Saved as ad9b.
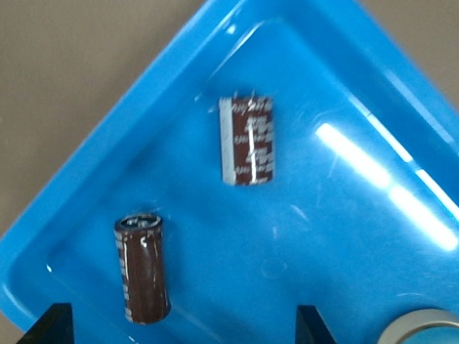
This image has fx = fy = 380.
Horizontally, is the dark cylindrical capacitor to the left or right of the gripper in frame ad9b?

left

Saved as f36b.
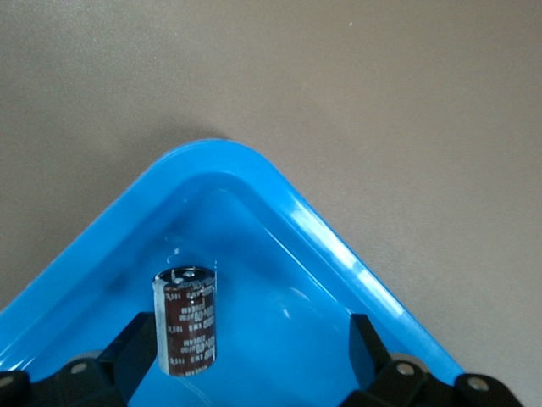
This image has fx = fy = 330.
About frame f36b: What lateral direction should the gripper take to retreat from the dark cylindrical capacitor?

right

